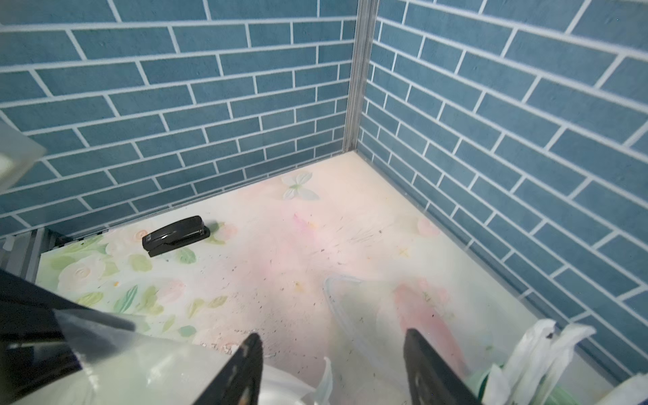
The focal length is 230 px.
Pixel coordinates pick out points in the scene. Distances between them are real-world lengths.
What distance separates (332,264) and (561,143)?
390 millimetres

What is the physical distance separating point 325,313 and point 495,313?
29.9cm

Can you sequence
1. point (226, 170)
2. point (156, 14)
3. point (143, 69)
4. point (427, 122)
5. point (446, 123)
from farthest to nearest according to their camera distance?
point (226, 170) → point (427, 122) → point (446, 123) → point (143, 69) → point (156, 14)

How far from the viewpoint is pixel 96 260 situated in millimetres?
410

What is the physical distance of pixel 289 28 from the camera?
45.6 centimetres

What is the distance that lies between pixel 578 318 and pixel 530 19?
0.440 metres

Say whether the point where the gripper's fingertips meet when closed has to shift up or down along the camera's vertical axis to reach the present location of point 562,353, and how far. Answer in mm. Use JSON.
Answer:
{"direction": "down", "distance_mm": 58}

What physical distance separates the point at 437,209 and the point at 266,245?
40.2cm

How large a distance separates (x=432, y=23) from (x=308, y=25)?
0.786ft

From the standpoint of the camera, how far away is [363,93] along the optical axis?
24.48 inches

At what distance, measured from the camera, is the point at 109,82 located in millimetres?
365

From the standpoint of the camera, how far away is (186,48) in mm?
389

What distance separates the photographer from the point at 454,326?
38.1cm

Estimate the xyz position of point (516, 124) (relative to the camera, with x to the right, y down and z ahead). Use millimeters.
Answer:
(298, -127, 359)

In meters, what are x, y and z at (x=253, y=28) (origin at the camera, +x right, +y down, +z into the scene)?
(-0.138, -0.315, 0.424)

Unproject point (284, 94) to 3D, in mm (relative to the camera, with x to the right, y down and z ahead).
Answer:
(-100, -254, 535)

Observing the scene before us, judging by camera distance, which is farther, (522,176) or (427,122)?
(427,122)

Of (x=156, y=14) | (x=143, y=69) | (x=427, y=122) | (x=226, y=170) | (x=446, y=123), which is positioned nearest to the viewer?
(x=156, y=14)

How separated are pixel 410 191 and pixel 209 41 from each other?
52.5cm

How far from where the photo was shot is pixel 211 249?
0.442 metres

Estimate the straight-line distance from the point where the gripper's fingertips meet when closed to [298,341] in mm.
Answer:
292

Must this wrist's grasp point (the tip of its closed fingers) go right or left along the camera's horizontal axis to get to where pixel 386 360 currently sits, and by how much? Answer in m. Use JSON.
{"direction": "right", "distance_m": 0.088}

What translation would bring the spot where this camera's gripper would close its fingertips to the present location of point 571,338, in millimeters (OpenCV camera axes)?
(194, 44, 85)

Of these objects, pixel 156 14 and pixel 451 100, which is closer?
pixel 156 14

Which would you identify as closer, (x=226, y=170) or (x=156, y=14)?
(x=156, y=14)

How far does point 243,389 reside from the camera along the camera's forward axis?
76mm

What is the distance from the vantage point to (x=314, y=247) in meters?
0.463
